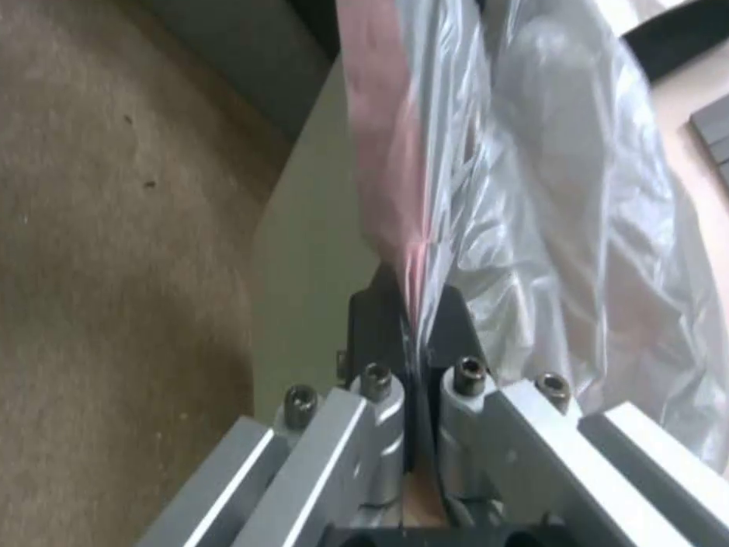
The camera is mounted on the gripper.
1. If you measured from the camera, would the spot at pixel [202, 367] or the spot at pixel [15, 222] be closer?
Going with the spot at pixel [15, 222].
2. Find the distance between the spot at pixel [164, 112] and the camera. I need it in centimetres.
Somewhere near 59 centimeters.
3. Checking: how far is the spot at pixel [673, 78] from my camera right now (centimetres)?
About 68 centimeters from the camera.
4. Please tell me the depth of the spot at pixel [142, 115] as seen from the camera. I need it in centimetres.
About 56 centimeters from the camera.
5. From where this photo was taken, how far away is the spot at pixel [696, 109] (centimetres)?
Approximately 64 centimeters.
